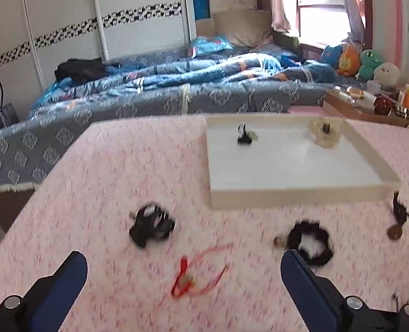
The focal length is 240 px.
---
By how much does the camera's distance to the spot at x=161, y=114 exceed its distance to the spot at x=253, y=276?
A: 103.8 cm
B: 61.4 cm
B
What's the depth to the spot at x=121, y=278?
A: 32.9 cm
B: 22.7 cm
B
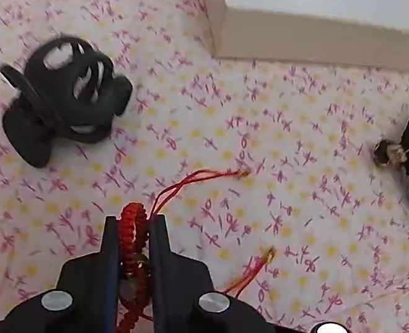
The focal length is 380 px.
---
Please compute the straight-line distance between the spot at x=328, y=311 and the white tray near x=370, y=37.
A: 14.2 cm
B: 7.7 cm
A
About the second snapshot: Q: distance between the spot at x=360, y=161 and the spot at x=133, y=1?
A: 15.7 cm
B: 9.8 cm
A
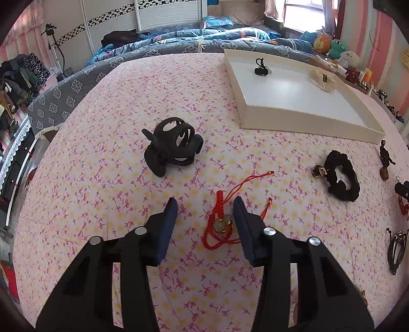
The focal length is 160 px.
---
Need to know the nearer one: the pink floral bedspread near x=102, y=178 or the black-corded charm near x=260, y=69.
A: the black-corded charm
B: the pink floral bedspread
B
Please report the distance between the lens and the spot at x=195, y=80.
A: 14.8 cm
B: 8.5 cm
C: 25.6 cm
C
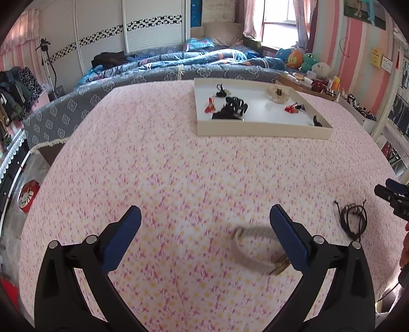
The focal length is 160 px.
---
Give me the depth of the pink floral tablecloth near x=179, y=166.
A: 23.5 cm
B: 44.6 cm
A
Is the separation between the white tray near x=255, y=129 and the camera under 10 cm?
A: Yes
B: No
B
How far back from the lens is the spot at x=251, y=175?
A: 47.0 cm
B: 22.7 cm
B
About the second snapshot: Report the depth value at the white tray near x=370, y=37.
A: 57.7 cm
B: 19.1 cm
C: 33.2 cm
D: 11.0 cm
B
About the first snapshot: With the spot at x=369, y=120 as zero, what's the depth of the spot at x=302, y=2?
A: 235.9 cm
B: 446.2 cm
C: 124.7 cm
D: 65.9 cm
C
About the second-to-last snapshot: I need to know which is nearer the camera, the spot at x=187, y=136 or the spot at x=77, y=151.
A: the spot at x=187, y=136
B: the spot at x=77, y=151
A
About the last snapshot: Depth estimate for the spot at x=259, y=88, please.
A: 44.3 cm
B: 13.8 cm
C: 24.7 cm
A
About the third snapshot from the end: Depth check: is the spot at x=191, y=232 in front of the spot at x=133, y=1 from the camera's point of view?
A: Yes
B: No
A
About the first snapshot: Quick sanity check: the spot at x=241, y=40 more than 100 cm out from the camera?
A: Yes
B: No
A
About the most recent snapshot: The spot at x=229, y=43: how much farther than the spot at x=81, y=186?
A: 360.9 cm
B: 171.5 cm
B
